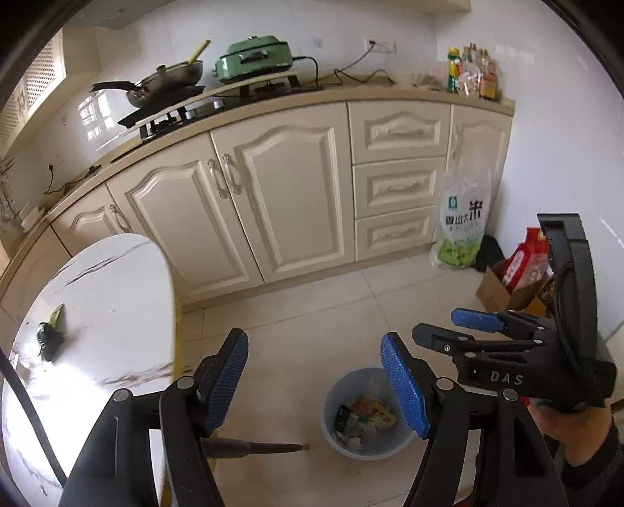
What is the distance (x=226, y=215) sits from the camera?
2.762 feet

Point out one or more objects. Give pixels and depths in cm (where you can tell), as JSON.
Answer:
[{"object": "cardboard box", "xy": [499, 291], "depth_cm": 78.5}, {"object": "pale blue bin", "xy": [338, 445]}, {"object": "white marble table", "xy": [109, 296], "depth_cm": 20.9}, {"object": "rice bag", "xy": [464, 218], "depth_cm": 93.0}]

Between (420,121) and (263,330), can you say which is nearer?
(420,121)

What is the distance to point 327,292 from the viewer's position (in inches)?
41.58

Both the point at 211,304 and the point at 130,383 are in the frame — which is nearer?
the point at 130,383

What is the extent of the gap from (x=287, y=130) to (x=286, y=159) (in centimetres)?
10.2

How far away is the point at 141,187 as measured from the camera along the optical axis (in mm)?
665

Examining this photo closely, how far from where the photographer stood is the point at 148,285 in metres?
0.21

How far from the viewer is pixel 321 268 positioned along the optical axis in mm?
1139

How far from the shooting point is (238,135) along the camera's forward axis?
2.127 feet

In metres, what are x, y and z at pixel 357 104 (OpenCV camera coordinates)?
(0.140, -0.539, 0.643)

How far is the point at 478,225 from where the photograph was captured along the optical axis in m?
0.95

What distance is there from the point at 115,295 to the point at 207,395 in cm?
23.3

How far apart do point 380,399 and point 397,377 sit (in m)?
0.69

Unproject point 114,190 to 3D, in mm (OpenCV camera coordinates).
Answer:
(-717, -297, 632)

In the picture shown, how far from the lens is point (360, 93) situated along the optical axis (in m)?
0.61

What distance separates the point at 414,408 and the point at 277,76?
35.25 inches
